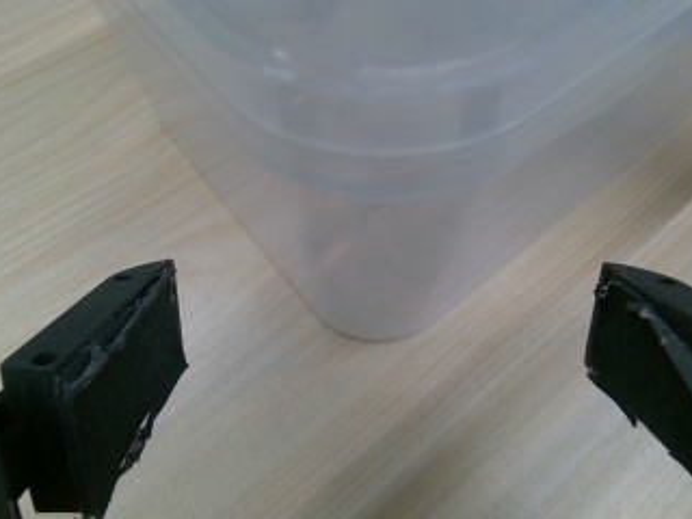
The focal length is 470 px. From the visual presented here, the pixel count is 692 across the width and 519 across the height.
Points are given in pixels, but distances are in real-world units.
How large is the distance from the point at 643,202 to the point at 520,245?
56 mm

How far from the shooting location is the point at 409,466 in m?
0.14

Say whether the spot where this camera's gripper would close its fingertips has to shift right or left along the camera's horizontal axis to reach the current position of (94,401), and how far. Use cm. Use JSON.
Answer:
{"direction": "left", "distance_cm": 4.4}

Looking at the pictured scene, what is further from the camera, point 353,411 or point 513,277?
point 513,277

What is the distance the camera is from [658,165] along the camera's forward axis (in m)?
0.20

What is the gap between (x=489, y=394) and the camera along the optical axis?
0.15 m

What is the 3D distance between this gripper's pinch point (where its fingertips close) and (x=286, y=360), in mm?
64

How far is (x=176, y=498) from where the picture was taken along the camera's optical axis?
144mm

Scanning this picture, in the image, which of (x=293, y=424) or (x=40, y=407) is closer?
(x=40, y=407)

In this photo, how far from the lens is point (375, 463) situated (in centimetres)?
14.6

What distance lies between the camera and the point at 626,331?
0.08m

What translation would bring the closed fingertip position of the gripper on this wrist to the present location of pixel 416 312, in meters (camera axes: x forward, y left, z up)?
(0.040, -0.014, -0.010)

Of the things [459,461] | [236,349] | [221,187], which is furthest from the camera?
[221,187]

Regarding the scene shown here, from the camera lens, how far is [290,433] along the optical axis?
15.2 centimetres

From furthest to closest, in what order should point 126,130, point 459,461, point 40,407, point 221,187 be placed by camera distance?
point 126,130 → point 221,187 → point 459,461 → point 40,407

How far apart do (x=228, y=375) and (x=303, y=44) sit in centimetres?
17.4

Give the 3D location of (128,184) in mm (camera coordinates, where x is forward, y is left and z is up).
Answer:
(205, 96, 33)

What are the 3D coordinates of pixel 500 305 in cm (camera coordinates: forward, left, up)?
(17.0, -5.6, -1.7)

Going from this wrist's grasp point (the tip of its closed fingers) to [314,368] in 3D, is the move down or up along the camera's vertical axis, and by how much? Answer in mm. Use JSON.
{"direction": "down", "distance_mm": 30}

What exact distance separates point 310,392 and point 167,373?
75 mm

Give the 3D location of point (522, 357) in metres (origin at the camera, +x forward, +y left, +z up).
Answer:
(0.160, -0.060, -0.033)

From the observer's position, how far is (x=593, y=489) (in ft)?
0.45

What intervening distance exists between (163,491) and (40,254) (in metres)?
0.11

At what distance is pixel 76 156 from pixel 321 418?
0.542 feet

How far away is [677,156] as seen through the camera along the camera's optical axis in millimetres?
198

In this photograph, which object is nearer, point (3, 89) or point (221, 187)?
point (221, 187)

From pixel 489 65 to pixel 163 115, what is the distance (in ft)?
0.52
